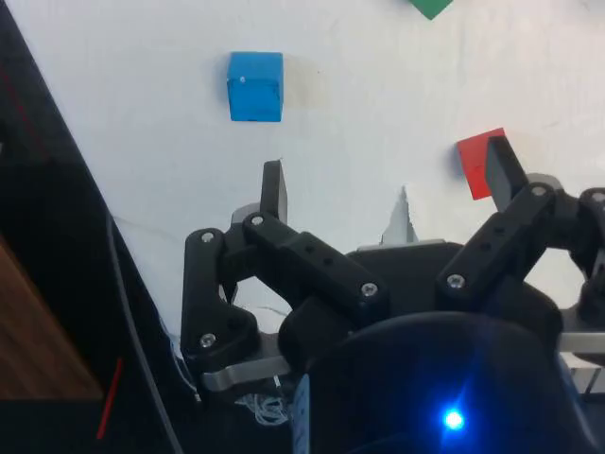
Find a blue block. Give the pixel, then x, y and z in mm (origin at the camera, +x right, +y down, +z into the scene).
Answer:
(256,85), at (-45, -143, 542)

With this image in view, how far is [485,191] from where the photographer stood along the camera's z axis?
0.63 m

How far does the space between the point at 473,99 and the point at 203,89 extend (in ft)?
0.92

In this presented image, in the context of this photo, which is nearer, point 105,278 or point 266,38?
point 266,38

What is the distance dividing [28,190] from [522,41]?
4.471 ft

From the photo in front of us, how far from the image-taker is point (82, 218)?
58.20 inches

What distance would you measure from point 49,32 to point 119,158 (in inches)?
6.14

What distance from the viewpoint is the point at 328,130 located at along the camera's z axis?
63.5 cm

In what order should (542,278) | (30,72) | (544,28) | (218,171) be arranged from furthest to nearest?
(30,72) → (542,278) → (218,171) → (544,28)

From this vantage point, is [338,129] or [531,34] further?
[338,129]

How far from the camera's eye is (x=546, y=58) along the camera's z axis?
1.858 feet

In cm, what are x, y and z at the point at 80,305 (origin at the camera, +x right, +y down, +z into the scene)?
(-51.3, 15.5, 132.7)

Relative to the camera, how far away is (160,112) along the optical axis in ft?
2.05

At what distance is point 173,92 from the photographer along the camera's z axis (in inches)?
23.81

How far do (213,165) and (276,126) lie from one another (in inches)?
3.78

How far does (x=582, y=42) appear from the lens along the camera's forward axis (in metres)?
0.55

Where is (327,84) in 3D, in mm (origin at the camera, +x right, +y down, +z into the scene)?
(24, -157, 594)

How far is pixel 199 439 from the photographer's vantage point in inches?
43.80

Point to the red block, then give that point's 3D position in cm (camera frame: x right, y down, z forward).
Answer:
[475, 164], at (18.4, -7.9, 62.1)
